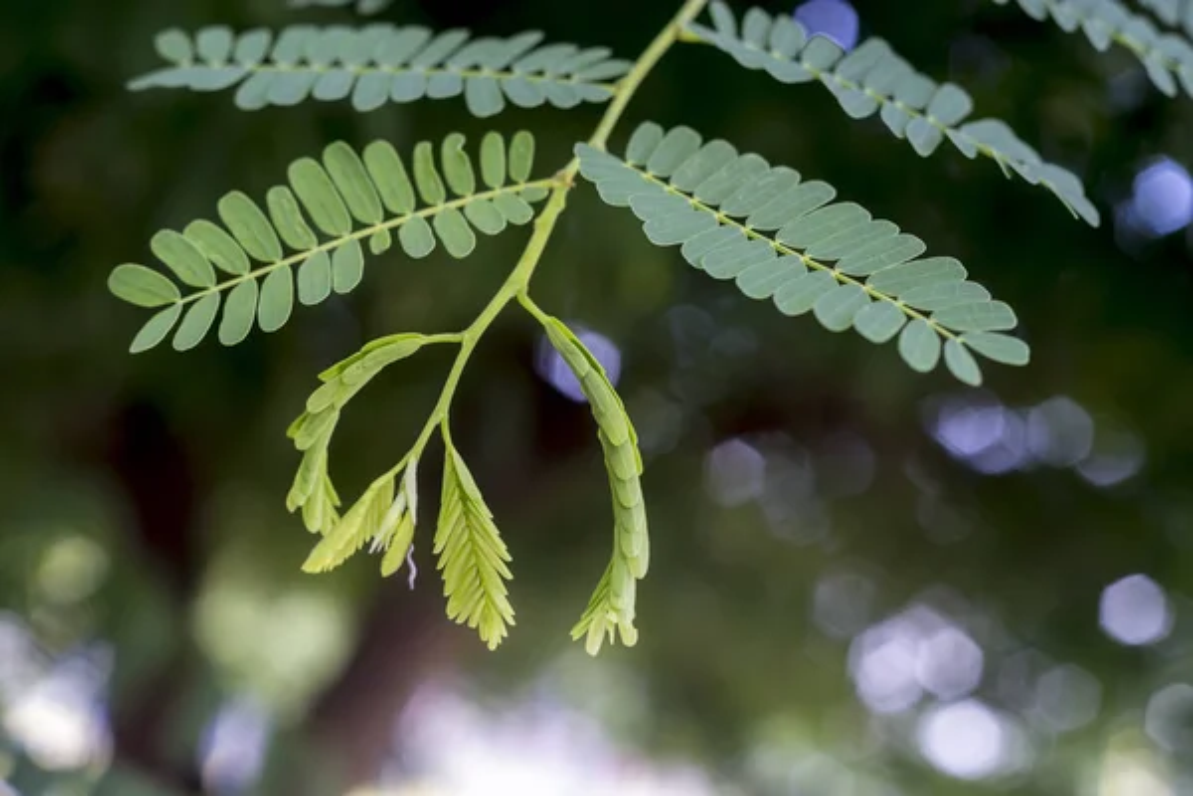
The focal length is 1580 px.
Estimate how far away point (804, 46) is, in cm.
31.0
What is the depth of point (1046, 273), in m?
0.44
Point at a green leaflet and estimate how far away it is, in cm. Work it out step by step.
Position in the image: (384, 68)
Edge pixels: (134, 80), (623, 72)
Apparent size = √((623 − 134)² + (80 − 72)²) = 489 px
Physical size ≈ 10.0 cm
Depth = focal length × physical size / apparent size = 1580 × 10.0 / 489 = 32.3 cm
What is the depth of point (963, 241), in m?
0.43
